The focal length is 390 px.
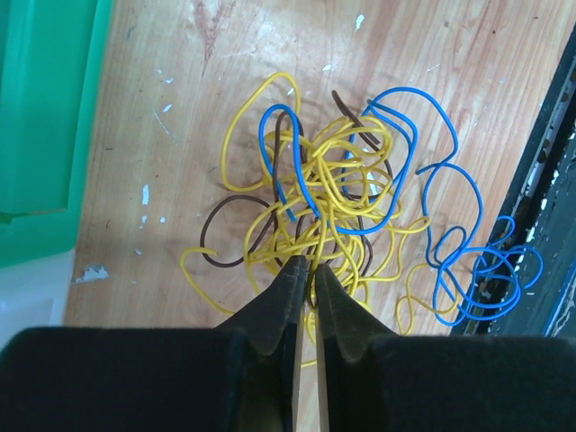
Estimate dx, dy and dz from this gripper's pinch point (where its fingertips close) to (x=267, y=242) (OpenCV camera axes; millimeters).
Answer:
(-18, -7, 40)

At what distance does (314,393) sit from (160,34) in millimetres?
211

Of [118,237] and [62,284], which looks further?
[118,237]

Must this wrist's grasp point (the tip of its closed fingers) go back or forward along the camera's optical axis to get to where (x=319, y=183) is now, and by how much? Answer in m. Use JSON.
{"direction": "forward", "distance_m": 0.029}

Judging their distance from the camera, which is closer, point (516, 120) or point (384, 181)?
point (384, 181)

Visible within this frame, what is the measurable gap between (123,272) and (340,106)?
127 millimetres

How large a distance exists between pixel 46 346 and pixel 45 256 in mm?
109

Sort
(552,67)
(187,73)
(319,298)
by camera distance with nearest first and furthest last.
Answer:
(319,298) → (187,73) → (552,67)

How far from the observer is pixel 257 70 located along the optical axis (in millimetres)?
172

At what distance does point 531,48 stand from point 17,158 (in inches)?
10.04

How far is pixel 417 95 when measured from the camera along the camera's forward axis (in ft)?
0.662

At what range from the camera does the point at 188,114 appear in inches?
6.63

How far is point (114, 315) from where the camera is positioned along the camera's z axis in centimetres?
18.4

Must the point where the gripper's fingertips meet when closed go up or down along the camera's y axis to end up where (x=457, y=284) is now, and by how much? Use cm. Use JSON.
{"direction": "down", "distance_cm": 2.4}

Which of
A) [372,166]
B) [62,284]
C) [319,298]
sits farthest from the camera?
[372,166]

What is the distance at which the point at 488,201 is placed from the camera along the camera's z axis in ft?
0.790

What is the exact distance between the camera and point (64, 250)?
0.445 feet

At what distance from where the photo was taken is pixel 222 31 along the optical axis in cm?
16.3

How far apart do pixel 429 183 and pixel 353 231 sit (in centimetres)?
6.6

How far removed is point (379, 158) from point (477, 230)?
0.314ft

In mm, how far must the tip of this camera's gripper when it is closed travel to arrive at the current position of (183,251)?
68

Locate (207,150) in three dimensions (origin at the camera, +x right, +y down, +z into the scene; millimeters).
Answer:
(-35, -29, 175)

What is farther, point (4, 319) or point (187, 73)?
point (187, 73)

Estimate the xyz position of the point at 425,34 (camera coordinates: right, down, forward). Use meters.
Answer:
(0.070, -0.092, 0.193)

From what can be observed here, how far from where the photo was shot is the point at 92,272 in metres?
0.175

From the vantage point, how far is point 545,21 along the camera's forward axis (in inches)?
8.46

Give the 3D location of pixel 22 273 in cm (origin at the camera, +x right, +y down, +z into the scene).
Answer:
(-8.2, 1.8, 12.3)
